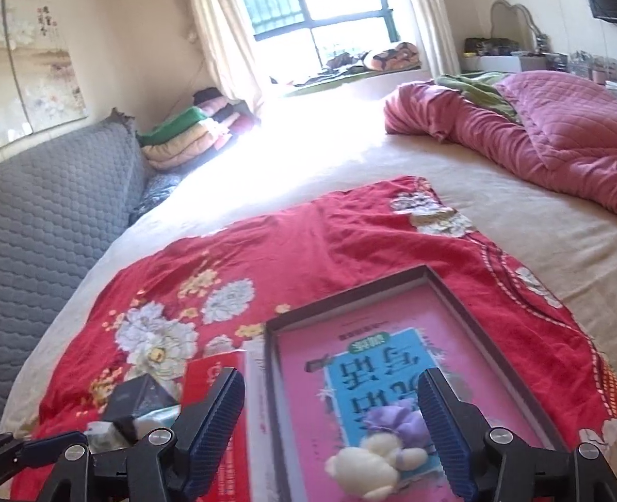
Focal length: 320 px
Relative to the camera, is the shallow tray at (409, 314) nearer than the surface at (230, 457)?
No
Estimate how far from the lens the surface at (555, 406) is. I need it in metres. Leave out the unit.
0.198
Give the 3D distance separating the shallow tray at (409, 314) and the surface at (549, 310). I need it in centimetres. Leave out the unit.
17.4
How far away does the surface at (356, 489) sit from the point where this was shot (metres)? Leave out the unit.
0.182
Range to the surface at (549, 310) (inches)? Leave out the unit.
11.1
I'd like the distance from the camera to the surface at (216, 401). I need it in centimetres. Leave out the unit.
9.2
